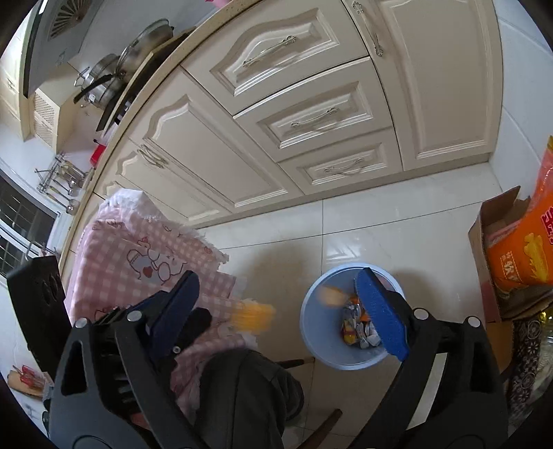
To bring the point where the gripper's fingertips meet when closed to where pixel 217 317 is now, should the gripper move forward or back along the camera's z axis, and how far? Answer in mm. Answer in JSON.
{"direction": "forward", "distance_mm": 204}

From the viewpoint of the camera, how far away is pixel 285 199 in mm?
917

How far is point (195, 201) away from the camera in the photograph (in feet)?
3.353

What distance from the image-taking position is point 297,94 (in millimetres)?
477

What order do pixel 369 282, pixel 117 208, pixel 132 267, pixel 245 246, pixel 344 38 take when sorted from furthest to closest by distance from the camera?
pixel 245 246, pixel 117 208, pixel 344 38, pixel 132 267, pixel 369 282

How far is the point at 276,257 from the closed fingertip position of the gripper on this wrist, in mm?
809

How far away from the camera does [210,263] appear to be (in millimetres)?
546

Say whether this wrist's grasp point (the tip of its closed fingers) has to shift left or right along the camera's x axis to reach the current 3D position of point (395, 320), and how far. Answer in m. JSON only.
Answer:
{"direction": "right", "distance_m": 0.048}

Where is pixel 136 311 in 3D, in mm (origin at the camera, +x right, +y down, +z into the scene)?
(-61, 42, 69)

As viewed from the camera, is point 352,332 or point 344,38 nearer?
point 344,38

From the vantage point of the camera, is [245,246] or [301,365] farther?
[245,246]

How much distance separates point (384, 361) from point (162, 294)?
2.321 ft

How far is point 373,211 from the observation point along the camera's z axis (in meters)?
0.767

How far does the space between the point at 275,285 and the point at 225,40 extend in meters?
0.860

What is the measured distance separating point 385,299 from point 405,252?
2.206 feet

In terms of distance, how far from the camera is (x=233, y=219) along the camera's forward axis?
46.46 inches

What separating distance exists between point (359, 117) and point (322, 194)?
40.7 centimetres

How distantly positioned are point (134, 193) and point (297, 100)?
47.5 centimetres

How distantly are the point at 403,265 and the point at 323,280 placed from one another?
13.25 inches

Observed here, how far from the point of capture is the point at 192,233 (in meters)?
0.518

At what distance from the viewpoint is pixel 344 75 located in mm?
406

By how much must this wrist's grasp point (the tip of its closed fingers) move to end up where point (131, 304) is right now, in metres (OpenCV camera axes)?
(-0.203, 0.089, 0.094)

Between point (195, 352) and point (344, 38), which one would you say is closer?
point (195, 352)

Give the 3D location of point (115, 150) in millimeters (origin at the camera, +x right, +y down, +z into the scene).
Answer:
(-700, -269, 694)

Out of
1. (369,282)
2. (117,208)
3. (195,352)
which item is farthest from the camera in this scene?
(117,208)

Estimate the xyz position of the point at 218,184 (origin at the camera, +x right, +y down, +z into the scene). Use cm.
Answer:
(-25.2, -12.0, 87.2)

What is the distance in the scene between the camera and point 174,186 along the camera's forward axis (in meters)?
0.917
